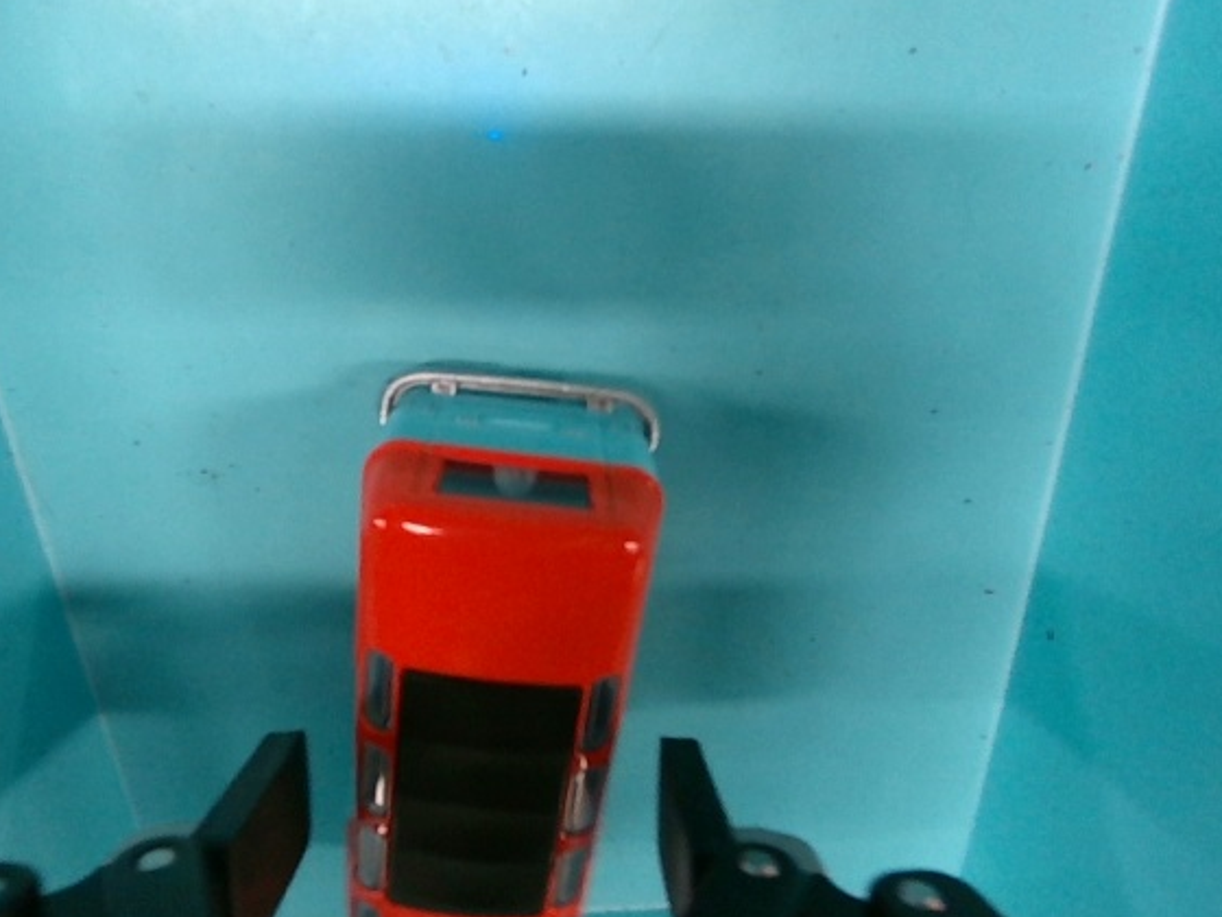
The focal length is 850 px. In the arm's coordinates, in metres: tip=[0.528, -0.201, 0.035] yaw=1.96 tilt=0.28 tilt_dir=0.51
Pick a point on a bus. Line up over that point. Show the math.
Bus: pixel (494, 684)
Going straight down, the gripper lands at: (488, 778)
Gap right in the image ~ 0.003 m
Gap up in the image ~ 0.038 m
Image right, in the arm's axes = (cos(yaw), sin(yaw)) = (cos(1.96), sin(1.96)) = (-0.379, 0.925)
Image up, in the arm's axes = (-sin(yaw), cos(yaw)) = (-0.925, -0.379)
Move = gap right * image right + gap up * image up = 0.003 * (-0.379, 0.925) + 0.038 * (-0.925, -0.379) = (-0.036, -0.012) m
Target = tip + move = (0.528, -0.201) + (-0.036, -0.012) = (0.492, -0.213) m
Length of the move = sqrt((-0.036)**2 + (-0.012)**2) = 0.038 m
Lined up to begin with (within 0.02 m)? 0.038 >= 0.02, so no
